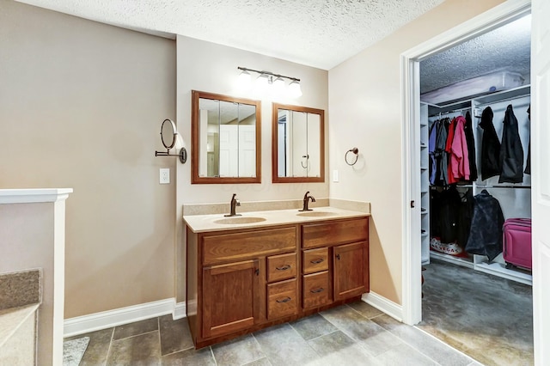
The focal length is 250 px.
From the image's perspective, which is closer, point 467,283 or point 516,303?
point 516,303

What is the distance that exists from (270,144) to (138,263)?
1.52 meters

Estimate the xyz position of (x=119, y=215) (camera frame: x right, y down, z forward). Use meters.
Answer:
(-1.23, 0.25, 2.00)

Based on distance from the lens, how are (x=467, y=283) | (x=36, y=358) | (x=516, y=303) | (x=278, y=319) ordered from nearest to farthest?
1. (x=36, y=358)
2. (x=278, y=319)
3. (x=516, y=303)
4. (x=467, y=283)

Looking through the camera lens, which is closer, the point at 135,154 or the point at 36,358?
the point at 36,358

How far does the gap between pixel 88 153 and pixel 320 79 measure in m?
2.25

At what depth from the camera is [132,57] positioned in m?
2.04

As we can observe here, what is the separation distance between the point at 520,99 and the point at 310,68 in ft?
7.87

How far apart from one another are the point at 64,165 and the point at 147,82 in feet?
2.90

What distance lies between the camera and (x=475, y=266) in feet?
10.1

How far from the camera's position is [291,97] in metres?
2.56

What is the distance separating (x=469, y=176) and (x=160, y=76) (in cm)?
350

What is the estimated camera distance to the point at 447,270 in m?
3.09

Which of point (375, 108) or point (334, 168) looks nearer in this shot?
point (375, 108)

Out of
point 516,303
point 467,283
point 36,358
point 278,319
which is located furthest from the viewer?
point 467,283

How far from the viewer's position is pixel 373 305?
2217 millimetres

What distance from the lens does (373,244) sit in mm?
2270

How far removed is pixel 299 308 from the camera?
6.37 feet

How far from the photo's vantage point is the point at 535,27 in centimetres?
103

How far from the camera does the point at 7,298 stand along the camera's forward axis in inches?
34.0

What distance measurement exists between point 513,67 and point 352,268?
2878mm

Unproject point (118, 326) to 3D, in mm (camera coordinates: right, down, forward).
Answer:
(-1205, 1100, 1955)

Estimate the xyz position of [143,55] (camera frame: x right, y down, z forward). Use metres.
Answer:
(-1.08, -1.04, 2.08)
